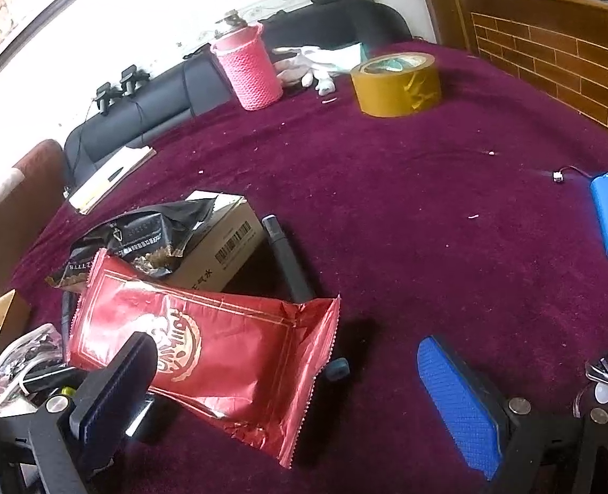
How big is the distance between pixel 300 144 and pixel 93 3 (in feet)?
5.733

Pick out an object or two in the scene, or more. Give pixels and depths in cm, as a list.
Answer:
- pink knitted cup sleeve (250, 71): 48.1 cm

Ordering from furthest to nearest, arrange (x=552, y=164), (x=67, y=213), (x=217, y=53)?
1. (x=67, y=213)
2. (x=217, y=53)
3. (x=552, y=164)

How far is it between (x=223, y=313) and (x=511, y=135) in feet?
0.942

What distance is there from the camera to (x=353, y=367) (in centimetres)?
16.2

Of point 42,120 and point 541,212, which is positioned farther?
point 42,120

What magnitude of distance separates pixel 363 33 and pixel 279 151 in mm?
1267

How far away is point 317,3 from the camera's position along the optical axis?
126.9 centimetres

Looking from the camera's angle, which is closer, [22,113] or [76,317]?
[76,317]

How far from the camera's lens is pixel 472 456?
0.066m

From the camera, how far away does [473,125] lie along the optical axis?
0.279 m

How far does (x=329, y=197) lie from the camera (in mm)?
274

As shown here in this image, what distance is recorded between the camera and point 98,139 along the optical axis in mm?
1342

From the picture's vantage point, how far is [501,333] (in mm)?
143

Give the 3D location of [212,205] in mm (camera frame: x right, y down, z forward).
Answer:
(-60, -27, 207)

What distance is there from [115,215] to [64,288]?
281mm

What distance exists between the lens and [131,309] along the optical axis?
6.60 inches

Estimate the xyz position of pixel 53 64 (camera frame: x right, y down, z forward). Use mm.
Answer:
(-1406, -1037, 1225)
